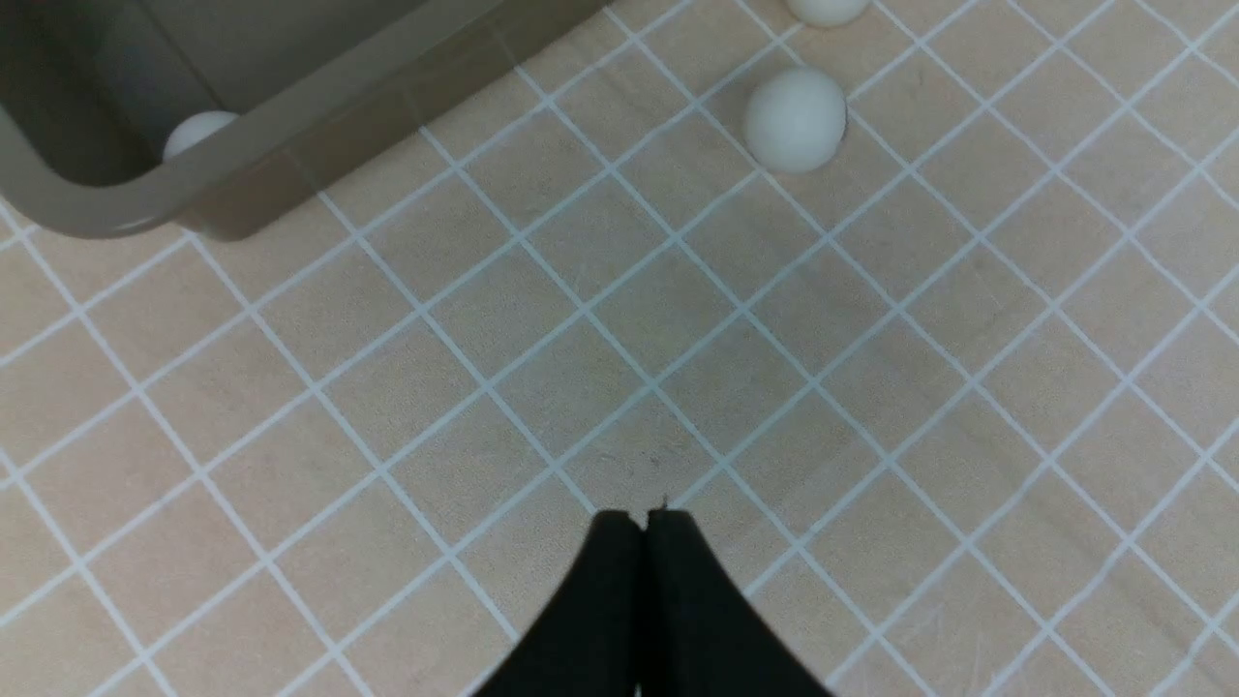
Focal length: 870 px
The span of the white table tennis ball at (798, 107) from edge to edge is 3.8 centimeters.
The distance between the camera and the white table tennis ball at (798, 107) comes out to 32.9 centimeters.
